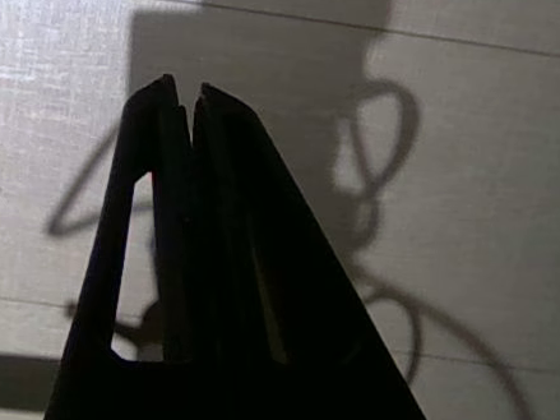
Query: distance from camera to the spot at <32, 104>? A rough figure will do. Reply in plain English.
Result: The spot at <32, 104> is at a depth of 45 centimeters.
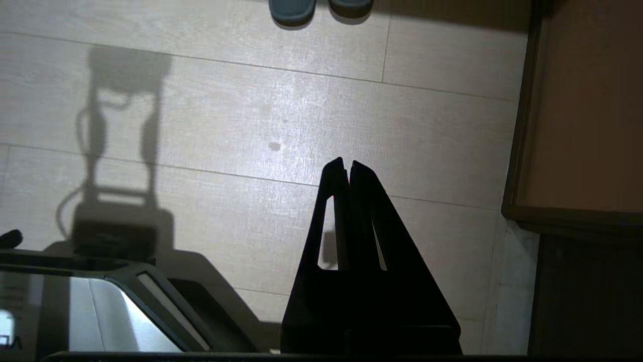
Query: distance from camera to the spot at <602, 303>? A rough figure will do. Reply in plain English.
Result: The spot at <602, 303> is at a depth of 45 centimeters.
